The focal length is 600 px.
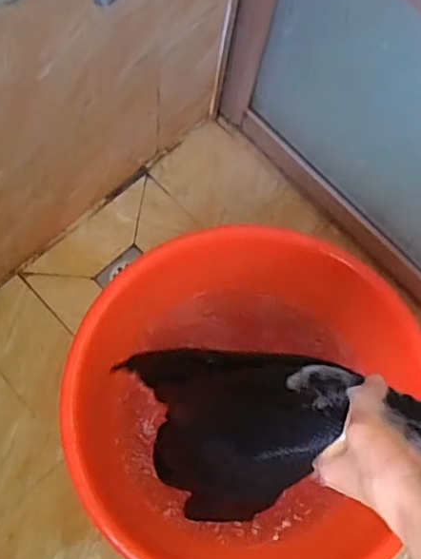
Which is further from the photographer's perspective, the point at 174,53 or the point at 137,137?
the point at 137,137

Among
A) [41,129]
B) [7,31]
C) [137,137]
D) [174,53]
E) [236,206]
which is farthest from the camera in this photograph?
[236,206]

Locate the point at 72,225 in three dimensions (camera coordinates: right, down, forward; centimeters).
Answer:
(-24.8, -9.6, 107.4)

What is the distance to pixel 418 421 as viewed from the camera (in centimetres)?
37.8

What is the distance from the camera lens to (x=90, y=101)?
0.836 metres

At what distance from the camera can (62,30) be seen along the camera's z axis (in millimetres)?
665

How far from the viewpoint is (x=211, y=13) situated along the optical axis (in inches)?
34.93

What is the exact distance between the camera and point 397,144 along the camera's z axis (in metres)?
0.885

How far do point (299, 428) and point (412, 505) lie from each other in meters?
0.104

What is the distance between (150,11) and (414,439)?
0.622 metres

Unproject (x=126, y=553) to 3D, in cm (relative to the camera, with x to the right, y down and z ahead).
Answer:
(-11.2, 36.8, 76.6)

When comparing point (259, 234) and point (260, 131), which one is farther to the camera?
point (260, 131)

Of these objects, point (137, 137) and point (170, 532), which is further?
point (137, 137)

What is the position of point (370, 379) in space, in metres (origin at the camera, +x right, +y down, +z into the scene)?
(0.111, 0.071, 0.420)

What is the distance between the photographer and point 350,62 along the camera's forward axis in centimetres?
83.6

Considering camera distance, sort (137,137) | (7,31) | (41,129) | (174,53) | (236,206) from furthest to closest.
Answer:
(236,206), (137,137), (174,53), (41,129), (7,31)

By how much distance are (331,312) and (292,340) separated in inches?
2.95

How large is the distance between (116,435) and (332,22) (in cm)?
65.6

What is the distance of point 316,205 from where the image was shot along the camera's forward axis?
1.087 meters

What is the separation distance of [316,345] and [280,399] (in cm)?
49.5

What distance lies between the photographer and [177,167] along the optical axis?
115.0cm

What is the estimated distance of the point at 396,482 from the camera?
35.4 cm

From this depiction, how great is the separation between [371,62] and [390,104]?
63mm
